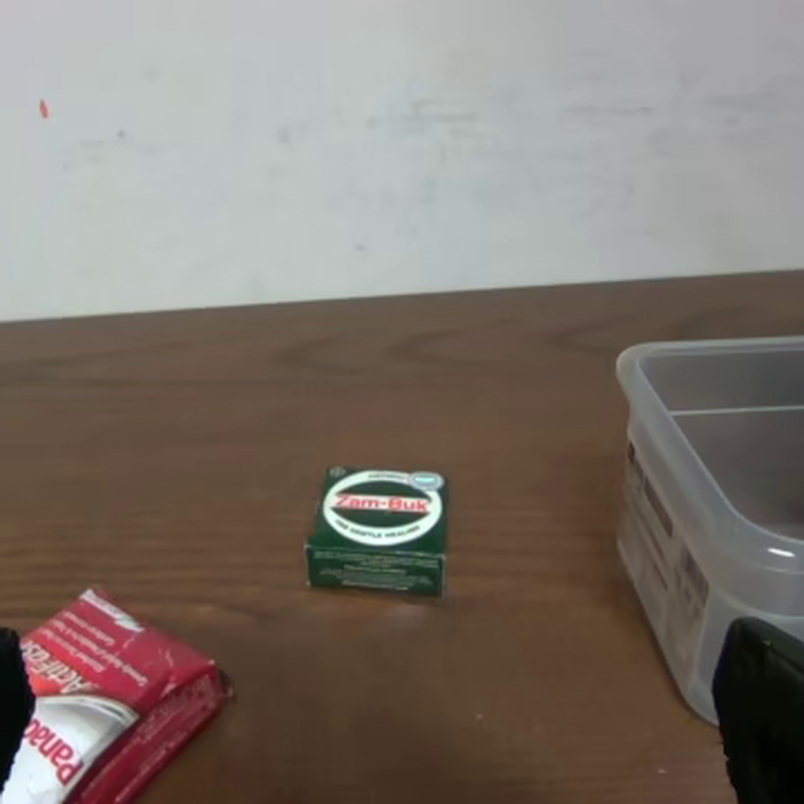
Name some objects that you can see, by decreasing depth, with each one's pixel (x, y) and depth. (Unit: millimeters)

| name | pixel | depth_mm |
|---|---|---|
| green Zam-Buk box | [374, 530] | 328 |
| red and white packet | [117, 697] | 245 |

